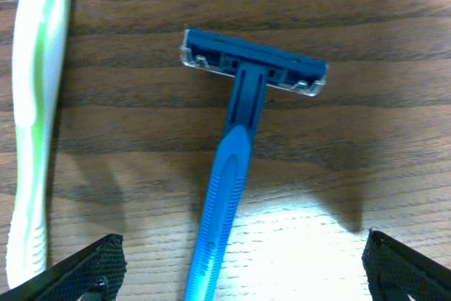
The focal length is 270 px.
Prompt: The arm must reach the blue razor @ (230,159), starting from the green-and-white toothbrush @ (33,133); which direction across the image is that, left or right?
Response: Right

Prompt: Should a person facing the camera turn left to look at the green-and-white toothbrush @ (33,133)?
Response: No

